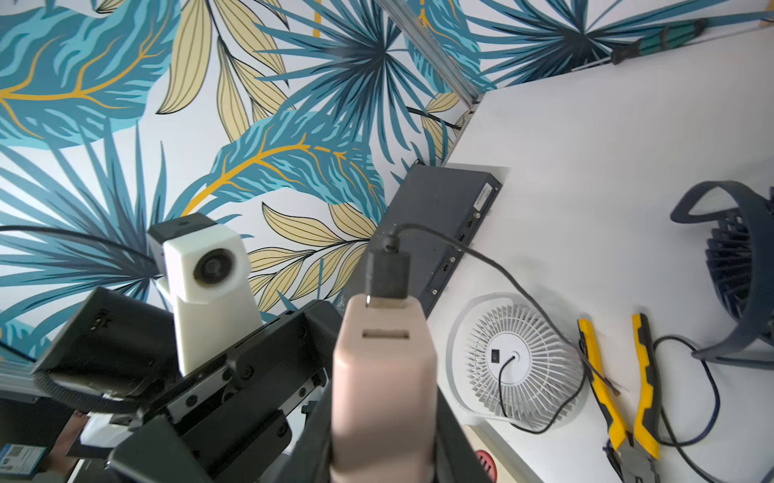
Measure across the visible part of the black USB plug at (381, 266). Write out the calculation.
Real size ≈ 1.4 cm
Edge pixels: (366, 265), (409, 268)
Size in the image = √((409 − 366)² + (268 − 265)²) = 43 px
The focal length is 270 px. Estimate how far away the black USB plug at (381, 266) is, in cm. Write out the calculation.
Distance from the camera = focal length × real size ÷ size in the image = 270 × 1.4 ÷ 43 = 8.8 cm
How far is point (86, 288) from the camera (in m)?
0.53
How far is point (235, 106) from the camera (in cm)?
56.1
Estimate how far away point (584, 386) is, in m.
0.31
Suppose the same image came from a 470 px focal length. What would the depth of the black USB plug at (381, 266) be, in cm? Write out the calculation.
Distance from the camera = focal length × real size ÷ size in the image = 470 × 1.4 ÷ 43 = 15.3 cm
